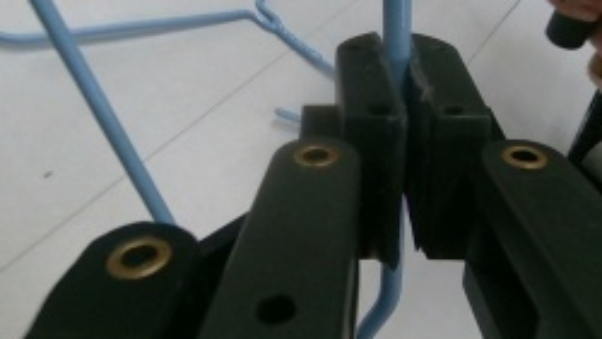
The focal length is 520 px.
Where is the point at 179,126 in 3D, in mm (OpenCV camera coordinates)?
(-61, -23, 274)

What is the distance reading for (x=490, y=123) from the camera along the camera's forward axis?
0.08m

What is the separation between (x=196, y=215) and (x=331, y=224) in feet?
0.65

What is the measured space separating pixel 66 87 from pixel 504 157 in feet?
0.77

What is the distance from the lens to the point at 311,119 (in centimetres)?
10.0

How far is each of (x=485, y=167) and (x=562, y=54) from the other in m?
0.44

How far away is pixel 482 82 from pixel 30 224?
1.005ft

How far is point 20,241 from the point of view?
0.741 ft

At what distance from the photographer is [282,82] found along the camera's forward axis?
311 millimetres

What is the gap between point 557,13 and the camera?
0.26m

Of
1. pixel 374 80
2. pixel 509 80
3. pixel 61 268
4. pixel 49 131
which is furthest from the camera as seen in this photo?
pixel 509 80

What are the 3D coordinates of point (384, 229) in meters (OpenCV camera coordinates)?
(0.015, 0.011, 0.094)

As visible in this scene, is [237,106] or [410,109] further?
[237,106]

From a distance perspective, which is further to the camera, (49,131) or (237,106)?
(237,106)

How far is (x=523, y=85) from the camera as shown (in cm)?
40.3

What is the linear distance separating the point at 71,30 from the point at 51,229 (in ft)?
0.34

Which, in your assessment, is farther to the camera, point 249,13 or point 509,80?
point 509,80

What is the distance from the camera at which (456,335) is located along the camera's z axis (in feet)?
0.94

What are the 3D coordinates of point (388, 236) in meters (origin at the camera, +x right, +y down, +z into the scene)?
(0.016, 0.012, 0.094)

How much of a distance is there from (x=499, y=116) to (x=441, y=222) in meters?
0.32

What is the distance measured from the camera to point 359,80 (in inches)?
3.81

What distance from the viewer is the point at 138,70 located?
27.7 cm

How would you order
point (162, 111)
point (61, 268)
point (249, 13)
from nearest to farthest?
point (61, 268) < point (162, 111) < point (249, 13)
